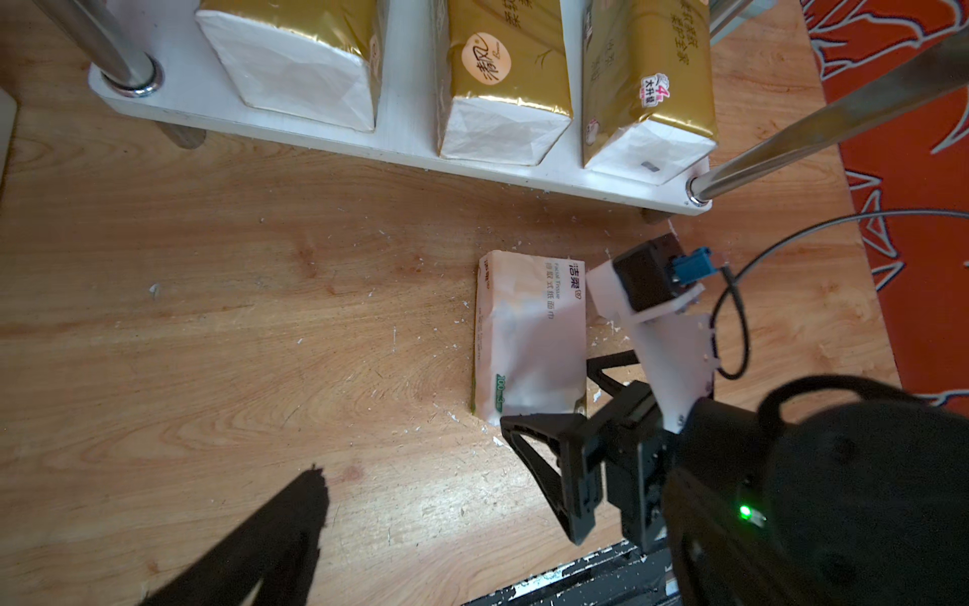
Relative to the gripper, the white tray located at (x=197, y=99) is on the left.
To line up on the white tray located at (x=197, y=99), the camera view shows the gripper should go up.
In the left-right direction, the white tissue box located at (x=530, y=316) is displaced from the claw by three centimetres to the right.
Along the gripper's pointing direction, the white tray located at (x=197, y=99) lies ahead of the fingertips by nineteen centimetres.
